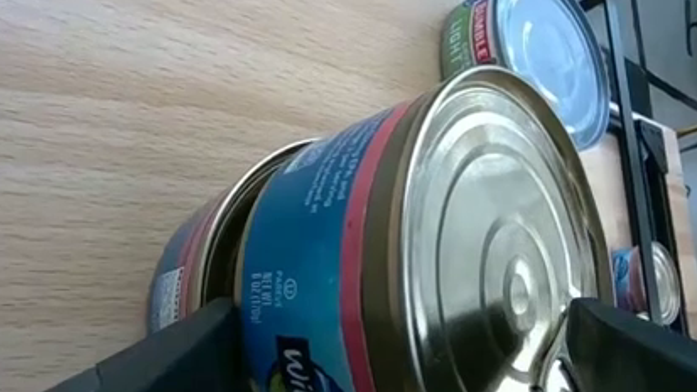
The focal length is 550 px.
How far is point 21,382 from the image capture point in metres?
0.124

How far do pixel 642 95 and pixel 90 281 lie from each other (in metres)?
3.144

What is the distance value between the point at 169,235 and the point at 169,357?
0.080 m

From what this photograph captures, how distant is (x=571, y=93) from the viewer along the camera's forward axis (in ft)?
0.797

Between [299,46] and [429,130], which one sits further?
[299,46]

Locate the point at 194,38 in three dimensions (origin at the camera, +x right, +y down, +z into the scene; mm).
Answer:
(-47, -48, 171)

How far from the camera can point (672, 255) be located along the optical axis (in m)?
0.646

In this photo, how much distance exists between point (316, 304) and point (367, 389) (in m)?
0.016

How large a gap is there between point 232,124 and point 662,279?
547 mm

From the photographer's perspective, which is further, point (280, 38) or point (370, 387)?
point (280, 38)

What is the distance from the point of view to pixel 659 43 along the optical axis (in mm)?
3080

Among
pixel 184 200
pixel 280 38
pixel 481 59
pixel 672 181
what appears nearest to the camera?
pixel 184 200

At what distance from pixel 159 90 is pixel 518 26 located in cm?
14.9

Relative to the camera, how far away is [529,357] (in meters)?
0.103

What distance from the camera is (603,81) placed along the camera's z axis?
0.867 ft

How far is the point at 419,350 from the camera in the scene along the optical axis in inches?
3.09

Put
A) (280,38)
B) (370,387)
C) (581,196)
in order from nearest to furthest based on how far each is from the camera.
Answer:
(370,387) → (581,196) → (280,38)

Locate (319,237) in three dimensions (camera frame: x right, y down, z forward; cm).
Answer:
(-0.5, 0.7, 9.2)

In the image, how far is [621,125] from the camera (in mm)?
651

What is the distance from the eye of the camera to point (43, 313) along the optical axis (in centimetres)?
13.0

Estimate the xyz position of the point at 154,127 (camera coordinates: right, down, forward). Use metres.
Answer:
(-0.055, -0.019, 0.157)

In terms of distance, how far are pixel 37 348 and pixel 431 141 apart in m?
0.104
